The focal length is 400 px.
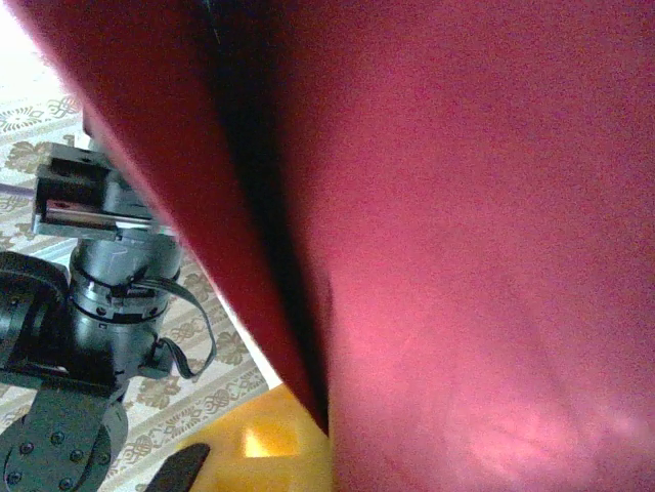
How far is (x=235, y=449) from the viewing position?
64mm

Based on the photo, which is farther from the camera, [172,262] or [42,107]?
[42,107]

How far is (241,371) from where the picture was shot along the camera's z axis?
0.72 meters

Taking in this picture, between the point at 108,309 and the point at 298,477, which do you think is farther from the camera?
the point at 108,309

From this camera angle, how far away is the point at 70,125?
1.989ft

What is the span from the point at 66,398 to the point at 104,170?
119 mm

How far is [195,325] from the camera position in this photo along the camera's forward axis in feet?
2.48

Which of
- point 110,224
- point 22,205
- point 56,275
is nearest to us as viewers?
point 110,224

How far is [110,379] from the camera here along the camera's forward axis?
0.24 meters

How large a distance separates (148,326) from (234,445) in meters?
0.19

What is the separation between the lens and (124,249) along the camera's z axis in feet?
0.66

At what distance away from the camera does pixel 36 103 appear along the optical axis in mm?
556

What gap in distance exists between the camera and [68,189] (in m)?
0.19

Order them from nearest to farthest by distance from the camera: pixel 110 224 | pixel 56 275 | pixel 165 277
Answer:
pixel 110 224 < pixel 165 277 < pixel 56 275

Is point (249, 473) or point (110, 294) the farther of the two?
point (110, 294)

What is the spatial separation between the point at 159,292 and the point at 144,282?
12 millimetres

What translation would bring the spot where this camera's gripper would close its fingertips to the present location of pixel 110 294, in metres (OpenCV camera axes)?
(-0.119, -0.010, 0.118)

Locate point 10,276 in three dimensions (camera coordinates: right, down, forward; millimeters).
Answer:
(-183, 17, 226)

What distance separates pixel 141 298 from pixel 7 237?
25.95 inches

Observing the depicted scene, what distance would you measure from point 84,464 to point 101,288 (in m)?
0.09

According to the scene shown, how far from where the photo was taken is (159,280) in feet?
0.71

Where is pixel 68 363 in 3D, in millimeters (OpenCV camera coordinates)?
(-157, 70, 236)

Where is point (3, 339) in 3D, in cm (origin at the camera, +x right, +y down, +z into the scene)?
(-18.2, 5.2, 22.0)

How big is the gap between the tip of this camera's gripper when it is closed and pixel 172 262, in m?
0.16

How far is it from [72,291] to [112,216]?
6.2cm

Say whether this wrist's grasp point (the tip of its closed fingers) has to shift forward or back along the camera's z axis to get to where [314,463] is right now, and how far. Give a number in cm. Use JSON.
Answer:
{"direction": "back", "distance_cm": 3.5}

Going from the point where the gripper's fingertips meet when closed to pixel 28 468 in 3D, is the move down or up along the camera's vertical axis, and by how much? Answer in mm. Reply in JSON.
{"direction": "down", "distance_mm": 77}
